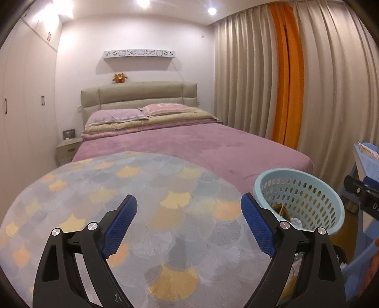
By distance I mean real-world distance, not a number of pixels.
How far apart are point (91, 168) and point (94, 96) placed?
1901mm

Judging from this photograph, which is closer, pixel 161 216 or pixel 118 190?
pixel 161 216

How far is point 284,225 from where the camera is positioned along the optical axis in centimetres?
6.5

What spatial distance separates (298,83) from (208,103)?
5.860ft

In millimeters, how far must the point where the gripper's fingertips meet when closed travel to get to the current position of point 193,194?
140

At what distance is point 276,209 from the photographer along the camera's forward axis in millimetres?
252

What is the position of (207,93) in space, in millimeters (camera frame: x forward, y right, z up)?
(2669, 333, 1242)

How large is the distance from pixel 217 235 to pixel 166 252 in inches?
2.96

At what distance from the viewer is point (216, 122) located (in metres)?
2.04

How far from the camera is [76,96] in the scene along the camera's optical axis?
5.244ft

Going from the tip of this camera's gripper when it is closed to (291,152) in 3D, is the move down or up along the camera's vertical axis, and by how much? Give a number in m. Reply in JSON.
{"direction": "up", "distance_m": 0.079}

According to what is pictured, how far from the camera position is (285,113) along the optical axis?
1.52 m

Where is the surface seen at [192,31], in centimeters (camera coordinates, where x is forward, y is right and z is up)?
(204.7, 4.9, 242.4)

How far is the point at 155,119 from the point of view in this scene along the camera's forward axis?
160.3 cm

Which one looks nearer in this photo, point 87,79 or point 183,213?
point 183,213

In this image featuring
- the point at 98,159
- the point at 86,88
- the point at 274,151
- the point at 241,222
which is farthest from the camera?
the point at 86,88

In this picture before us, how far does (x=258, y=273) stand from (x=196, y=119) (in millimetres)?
1847

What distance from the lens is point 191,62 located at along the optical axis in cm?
230.2

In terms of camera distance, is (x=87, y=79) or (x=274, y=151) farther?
(x=87, y=79)

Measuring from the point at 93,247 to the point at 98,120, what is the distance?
66.31 inches

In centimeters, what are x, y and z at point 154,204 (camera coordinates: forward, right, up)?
(23.9, -6.1, -8.1)

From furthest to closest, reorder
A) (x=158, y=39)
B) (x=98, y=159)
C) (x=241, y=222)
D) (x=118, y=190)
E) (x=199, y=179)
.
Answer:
(x=158, y=39)
(x=98, y=159)
(x=199, y=179)
(x=118, y=190)
(x=241, y=222)

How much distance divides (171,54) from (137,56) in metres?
0.58

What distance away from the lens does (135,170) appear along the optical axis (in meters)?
0.33

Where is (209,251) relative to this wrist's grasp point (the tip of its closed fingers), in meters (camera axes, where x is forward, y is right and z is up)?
(0.028, 0.026, -0.087)

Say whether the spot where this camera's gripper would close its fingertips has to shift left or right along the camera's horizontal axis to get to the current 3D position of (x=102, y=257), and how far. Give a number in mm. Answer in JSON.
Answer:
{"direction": "left", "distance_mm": 40}

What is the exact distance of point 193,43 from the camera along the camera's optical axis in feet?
7.12
